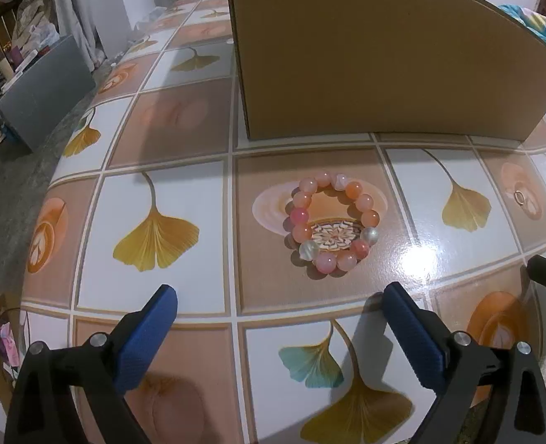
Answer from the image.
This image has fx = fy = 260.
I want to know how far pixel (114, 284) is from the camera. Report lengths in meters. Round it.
0.12 meters.
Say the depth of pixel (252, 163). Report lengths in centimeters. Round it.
15 centimeters.
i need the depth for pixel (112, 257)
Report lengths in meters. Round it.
0.12 meters.
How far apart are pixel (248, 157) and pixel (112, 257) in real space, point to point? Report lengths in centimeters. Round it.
10 centimeters.
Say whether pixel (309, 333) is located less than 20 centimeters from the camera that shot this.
Yep.
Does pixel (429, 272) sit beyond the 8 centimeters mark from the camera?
Yep.
